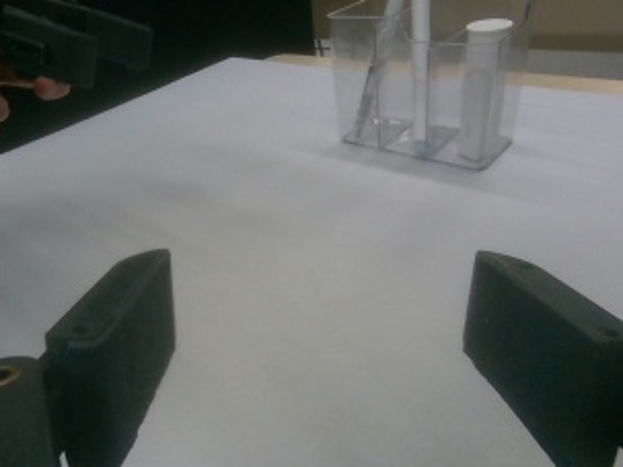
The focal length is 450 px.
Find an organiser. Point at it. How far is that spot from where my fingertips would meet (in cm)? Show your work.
Where the fingertips would meet: pixel (314, 273), depth ≈ 11.2 cm
Organiser: pixel (426, 56), depth ≈ 29.2 cm
Ahead = object depth - fingertip depth = 29.2 - 11.2 = 18.0 cm
Right of the fingertips ≈ 8.8 cm
Down from the fingertips ≈ -13.1 cm
Total distance = √(ahead² + right² + down²) = √(18.0² + 8.8² + (-13.1)²) = 23.9 cm
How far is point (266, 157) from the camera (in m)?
0.391
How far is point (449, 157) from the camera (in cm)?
32.4
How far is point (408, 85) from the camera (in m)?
0.314
